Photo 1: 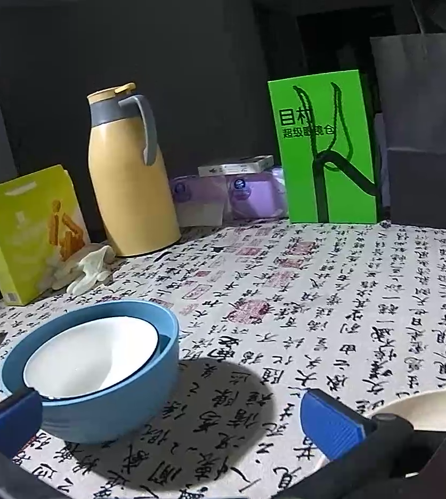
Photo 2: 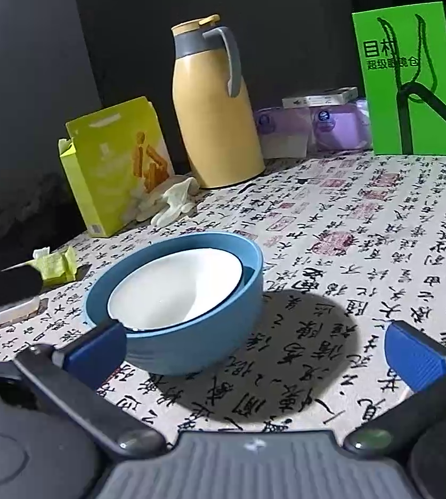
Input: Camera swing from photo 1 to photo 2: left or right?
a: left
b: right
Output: a: left
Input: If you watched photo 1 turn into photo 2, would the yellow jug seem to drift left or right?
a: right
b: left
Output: a: right
